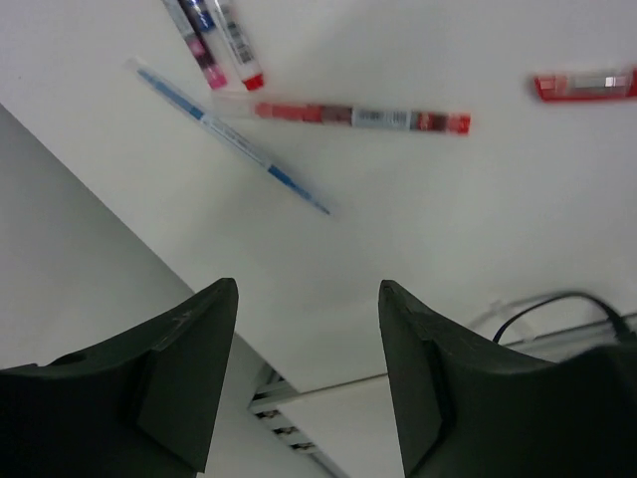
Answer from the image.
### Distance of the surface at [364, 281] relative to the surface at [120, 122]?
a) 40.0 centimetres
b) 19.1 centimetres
b

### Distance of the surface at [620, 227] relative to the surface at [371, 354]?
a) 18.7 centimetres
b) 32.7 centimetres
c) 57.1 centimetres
a

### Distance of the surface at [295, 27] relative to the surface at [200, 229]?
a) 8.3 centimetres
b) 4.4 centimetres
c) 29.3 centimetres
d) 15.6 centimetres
d

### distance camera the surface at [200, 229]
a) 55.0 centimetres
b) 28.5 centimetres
b

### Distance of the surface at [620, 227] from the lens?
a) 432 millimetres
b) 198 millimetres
b

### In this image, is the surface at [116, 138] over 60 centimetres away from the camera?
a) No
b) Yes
a

